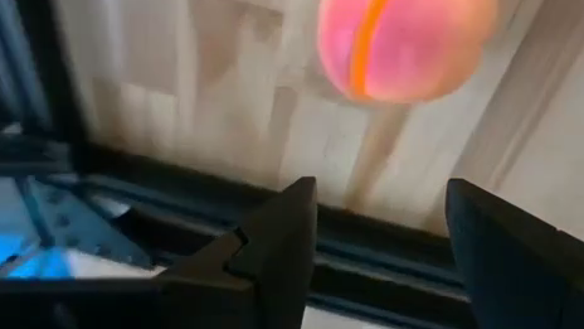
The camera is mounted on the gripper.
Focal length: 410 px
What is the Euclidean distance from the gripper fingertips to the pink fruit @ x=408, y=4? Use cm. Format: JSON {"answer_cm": 5.2}
